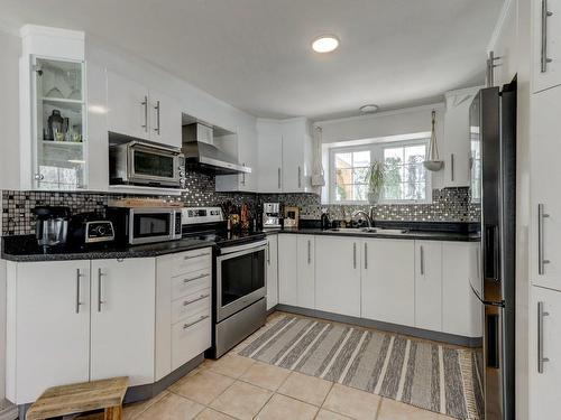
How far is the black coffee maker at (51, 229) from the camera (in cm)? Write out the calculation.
Endpoints: (47, 205), (47, 247)
True span ≈ 26.0 cm
Span in pixels = 247 − 205 = 42 px
Focal length ≈ 290 px
Depth = focal length × true span ÷ span in pixels = 290 × 26.0 ÷ 42 = 179.5 cm
